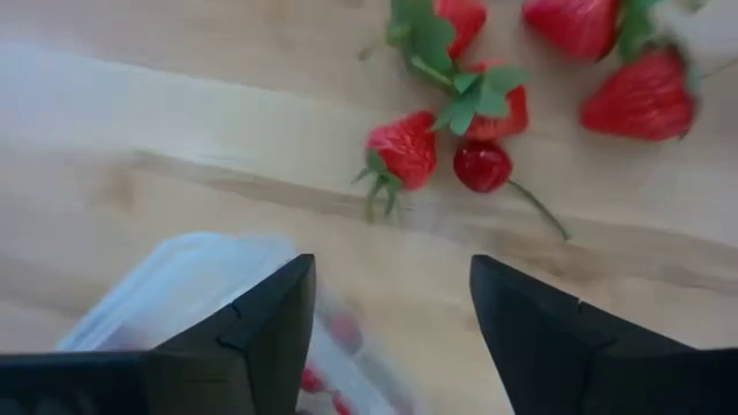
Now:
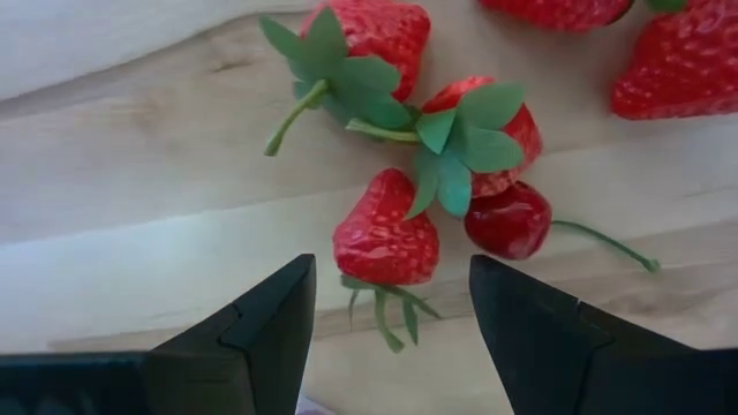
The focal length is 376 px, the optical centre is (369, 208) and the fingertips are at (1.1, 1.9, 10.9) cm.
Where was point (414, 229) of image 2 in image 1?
[425, 149]
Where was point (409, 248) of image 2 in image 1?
[417, 157]
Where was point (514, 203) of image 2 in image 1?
[491, 151]
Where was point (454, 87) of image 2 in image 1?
[486, 60]
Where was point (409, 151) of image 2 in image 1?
[441, 97]
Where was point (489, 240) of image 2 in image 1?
[465, 171]
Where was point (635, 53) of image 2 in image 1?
[603, 87]
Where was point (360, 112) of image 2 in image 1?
[424, 55]
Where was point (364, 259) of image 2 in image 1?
[389, 149]
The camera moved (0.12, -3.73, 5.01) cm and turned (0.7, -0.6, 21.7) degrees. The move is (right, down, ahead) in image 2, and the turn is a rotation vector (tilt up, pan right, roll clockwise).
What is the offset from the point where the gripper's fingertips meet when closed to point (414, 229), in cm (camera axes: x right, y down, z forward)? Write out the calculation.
Same point in image 1: (425, 149)
Lens distortion: small
Without the rotation = (425, 149) rotated by (-0.7, 0.6, -21.7) degrees = (404, 136)
Parallax in y = 136 − 229 = -93 px
Pixels from centre = 136 − 208 = -72 px
Depth = (focal length × move down − pixels from centre × move ahead) ÷ parallax = (376 × (-3.73) − (-72) × 5.01) ÷ (-93) = (-1402.48 − (-360.72)) ÷ (-93) = -1041.76 ÷ (-93) = 11.2 cm
Right of the camera = (x − centre x) × depth ÷ focal length = (414 − 369) × 11.2 ÷ 376 = 1.3 cm
Down from the camera = (y − centre y) × depth ÷ focal length = (229 − 208) × 11.2 ÷ 376 = 0.6 cm
Offset = (right, down, depth) − fingertips = (1.3, 0.6, 11.2) − (1.1, 1.9, 10.9) = (0.2, -1.3, 0.3) cm
Would closing now pinch that exact spot? maybe
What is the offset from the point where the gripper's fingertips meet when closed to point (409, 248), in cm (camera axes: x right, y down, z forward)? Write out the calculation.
Same point in image 1: (417, 157)
Lens distortion: small
Without the rotation = (417, 157) rotated by (-0.7, 0.6, -21.7) degrees = (399, 147)
Parallax in y = 147 − 248 = -101 px
Pixels from centre = 147 − 208 = -61 px
Depth = (focal length × move down − pixels from centre × move ahead) ÷ parallax = (376 × (-3.73) − (-61) × 5.01) ÷ (-101) = (-1402.48 − (-305.61)) ÷ (-101) = -1096.87 ÷ (-101) = 10.9 cm
Right of the camera = (x − centre x) × depth ÷ focal length = (409 − 369) × 10.9 ÷ 376 = 1.2 cm
Down from the camera = (y − centre y) × depth ÷ focal length = (248 − 208) × 10.9 ÷ 376 = 1.2 cm
Offset = (right, down, depth) − fingertips = (1.2, 1.2, 10.9) − (1.1, 1.9, 10.9) = (0.1, -0.7, 0.0) cm
Would closing now pinch that exact spot? yes
